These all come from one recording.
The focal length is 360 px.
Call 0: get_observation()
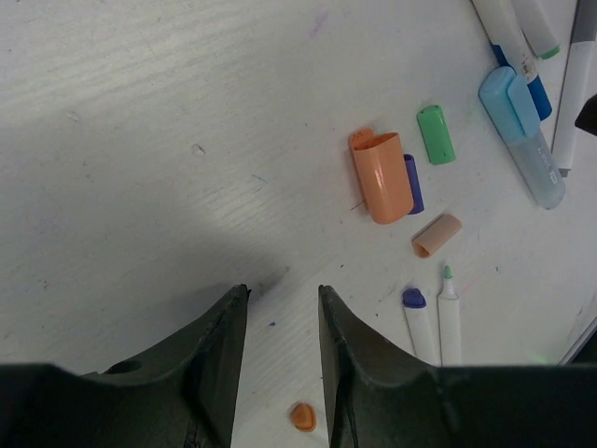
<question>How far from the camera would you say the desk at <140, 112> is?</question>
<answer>Depth: 4.9 in.</answer>
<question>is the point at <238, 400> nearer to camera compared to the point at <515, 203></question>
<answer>yes</answer>
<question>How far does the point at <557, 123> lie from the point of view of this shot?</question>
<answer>The camera is 10.3 in from the point at <557, 123>.</answer>
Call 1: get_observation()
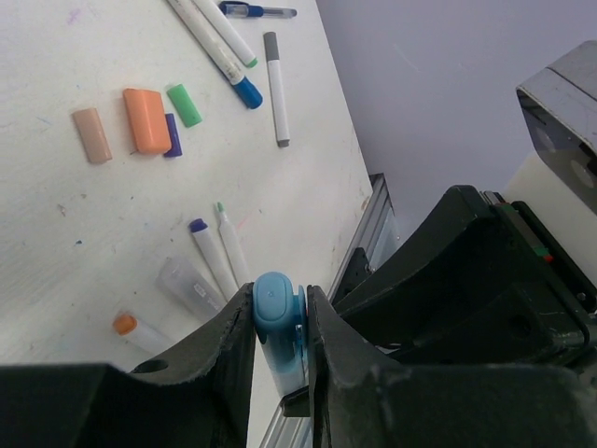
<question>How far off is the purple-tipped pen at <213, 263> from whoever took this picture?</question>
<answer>Depth: 11.5 in.</answer>
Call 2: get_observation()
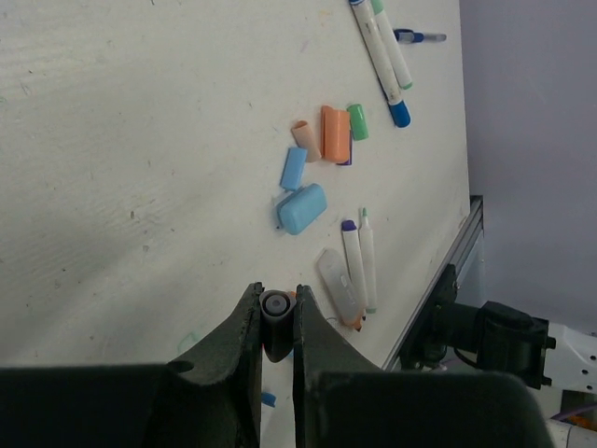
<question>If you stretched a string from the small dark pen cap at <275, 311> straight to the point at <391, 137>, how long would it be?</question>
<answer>That's roughly 12.5 in.</answer>
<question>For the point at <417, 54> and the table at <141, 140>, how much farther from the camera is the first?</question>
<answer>My estimate is 9.5 in.</answer>
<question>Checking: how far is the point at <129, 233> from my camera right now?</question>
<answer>Estimated at 7.0 in.</answer>
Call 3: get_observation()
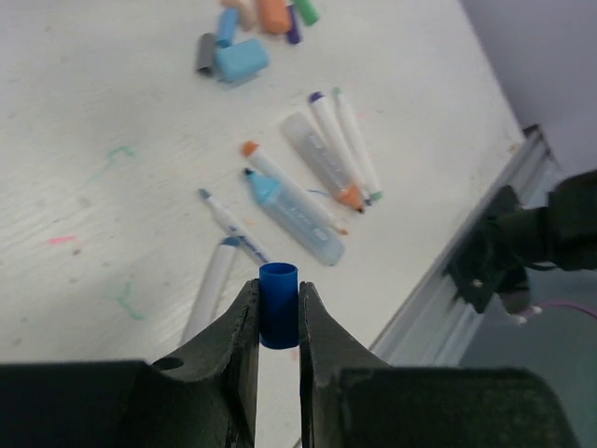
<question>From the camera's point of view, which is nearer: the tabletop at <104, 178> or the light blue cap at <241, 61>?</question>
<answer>The tabletop is nearer.</answer>
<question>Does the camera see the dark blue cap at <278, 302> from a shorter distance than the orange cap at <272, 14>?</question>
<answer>yes</answer>
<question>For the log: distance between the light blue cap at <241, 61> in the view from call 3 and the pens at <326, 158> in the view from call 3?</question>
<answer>Estimated: 3.9 in.</answer>
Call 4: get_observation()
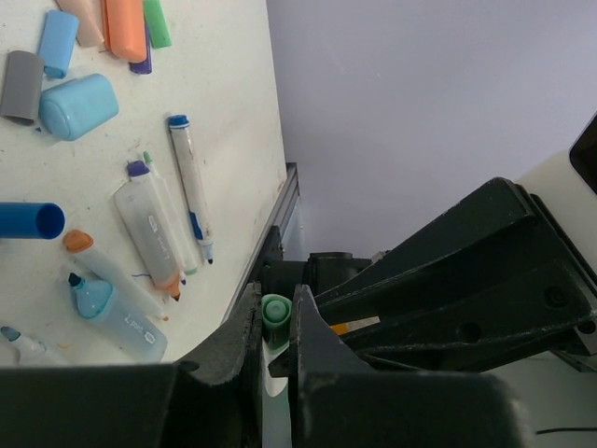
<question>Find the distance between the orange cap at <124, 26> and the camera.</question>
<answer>It's roughly 8.2 in from the lens.</answer>
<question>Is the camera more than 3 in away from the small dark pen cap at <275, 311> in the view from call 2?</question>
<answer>yes</answer>
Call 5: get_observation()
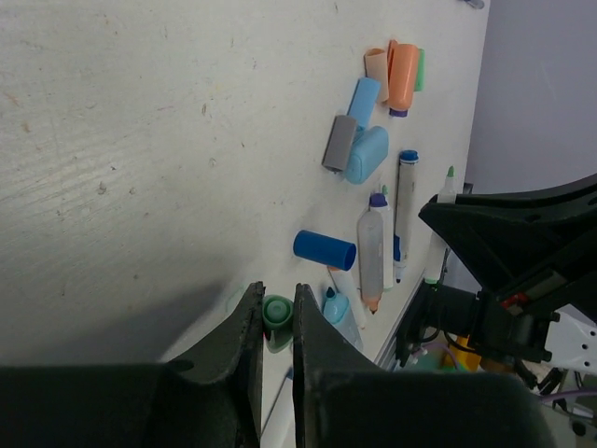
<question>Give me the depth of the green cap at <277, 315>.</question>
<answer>I'd estimate 4.9 in.</answer>
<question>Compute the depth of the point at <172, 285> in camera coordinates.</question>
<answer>I'd say 5.1 in.</answer>
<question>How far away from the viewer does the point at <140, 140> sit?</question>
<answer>Close to 4.2 in.</answer>
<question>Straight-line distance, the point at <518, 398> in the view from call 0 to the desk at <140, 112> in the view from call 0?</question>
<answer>About 5.2 in, straight-line.</answer>
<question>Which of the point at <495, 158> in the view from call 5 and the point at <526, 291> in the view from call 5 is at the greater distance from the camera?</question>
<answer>The point at <495, 158> in the view from call 5 lies farther out.</answer>
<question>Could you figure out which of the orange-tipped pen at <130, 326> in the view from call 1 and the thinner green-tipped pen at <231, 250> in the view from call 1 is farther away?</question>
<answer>The thinner green-tipped pen is deeper.</answer>
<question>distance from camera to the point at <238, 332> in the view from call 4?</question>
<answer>3.6 in.</answer>
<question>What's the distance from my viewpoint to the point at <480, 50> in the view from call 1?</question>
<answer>Somewhere near 20.3 in.</answer>
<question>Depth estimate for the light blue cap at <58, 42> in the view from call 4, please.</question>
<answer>That's 6.8 in.</answer>
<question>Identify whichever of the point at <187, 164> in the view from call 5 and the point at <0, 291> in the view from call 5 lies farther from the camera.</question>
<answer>I think the point at <187, 164> in the view from call 5.</answer>
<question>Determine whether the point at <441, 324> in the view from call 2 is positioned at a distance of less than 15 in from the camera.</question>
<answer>no</answer>
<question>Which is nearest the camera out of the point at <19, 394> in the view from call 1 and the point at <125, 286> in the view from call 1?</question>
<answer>Looks like the point at <19, 394> in the view from call 1.</answer>
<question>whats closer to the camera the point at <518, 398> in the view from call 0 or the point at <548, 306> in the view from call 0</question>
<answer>The point at <518, 398> in the view from call 0, it seems.</answer>
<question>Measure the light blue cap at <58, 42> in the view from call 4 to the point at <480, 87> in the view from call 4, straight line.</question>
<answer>23.8 in or so.</answer>
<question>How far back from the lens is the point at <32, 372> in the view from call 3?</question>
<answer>The depth is 1.3 in.</answer>
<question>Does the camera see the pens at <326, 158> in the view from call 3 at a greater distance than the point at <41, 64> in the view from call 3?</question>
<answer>yes</answer>
